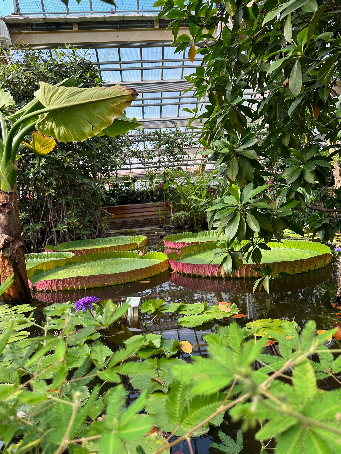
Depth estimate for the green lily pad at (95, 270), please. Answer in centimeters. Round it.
335cm
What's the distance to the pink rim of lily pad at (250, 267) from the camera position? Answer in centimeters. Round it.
286cm
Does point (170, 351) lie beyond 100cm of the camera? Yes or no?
Yes
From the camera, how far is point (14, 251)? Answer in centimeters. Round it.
267cm
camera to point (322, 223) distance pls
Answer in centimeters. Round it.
199cm
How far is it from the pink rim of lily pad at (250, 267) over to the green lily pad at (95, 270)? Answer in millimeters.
1497mm
